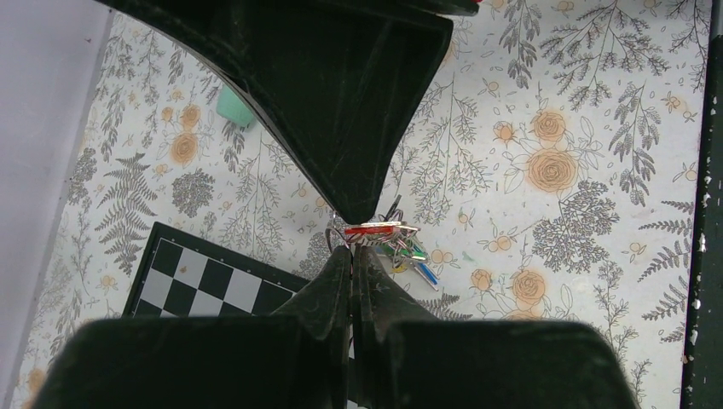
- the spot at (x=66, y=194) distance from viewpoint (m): 0.500
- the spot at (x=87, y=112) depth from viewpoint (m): 0.514
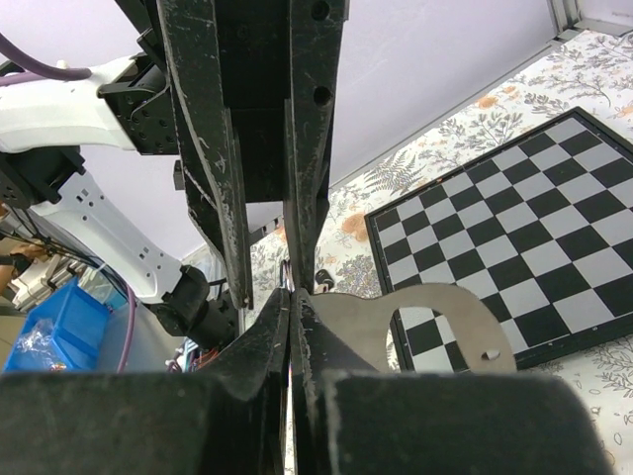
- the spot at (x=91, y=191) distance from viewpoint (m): 0.484
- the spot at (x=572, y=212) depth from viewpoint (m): 0.469
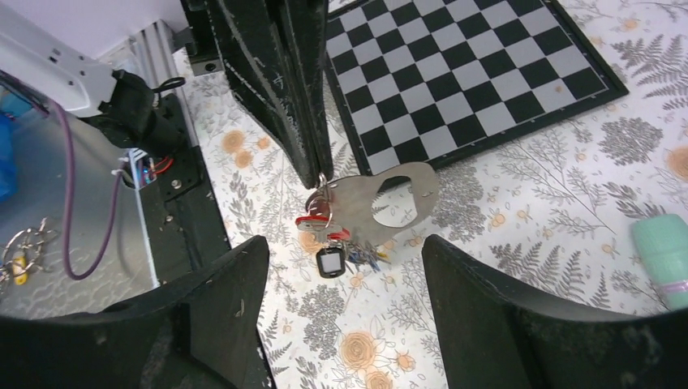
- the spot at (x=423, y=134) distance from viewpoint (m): 0.442
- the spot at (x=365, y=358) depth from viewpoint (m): 0.397
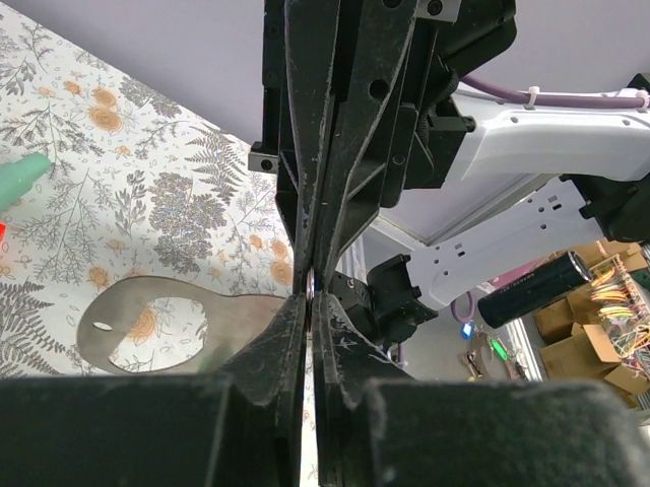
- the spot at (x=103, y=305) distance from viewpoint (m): 0.422
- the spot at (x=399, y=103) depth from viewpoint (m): 0.194
